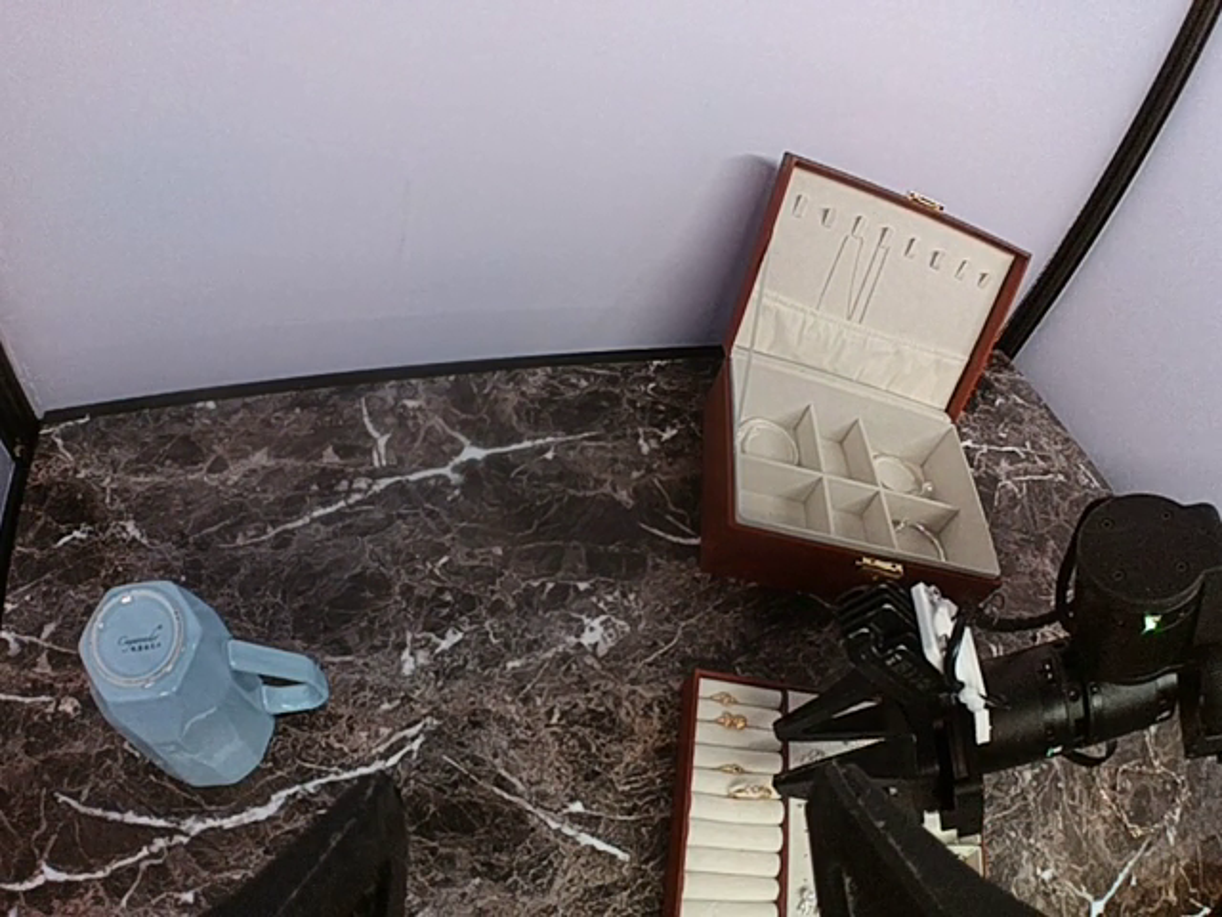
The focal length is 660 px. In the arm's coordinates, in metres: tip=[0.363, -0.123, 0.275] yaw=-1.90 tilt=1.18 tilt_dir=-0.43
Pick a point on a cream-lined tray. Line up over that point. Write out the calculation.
Cream-lined tray: at (739, 845)
Spot straight below the gripper: (491, 906)
Offset right in the image: about 0.130 m
Offset up in the image: about 0.033 m
Image right, in the arm's axes = (cos(yaw), sin(yaw)) = (cos(-1.90), sin(-1.90)) = (-0.323, -0.946)
Image up, in the arm's axes = (-sin(yaw), cos(yaw)) = (0.946, -0.323)
Move = offset right * image right + offset up * image up = 0.130 * (-0.323, -0.946) + 0.033 * (0.946, -0.323) = (-0.011, -0.134) m
Goal = tip + move = (0.363, -0.123) + (-0.011, -0.134) = (0.352, -0.257) m
Distance to move = sqrt((-0.011)^2 + (-0.134)^2) = 0.134 m
Lined up before moving (within 0.02 m)? 0.134 >= 0.02, so no
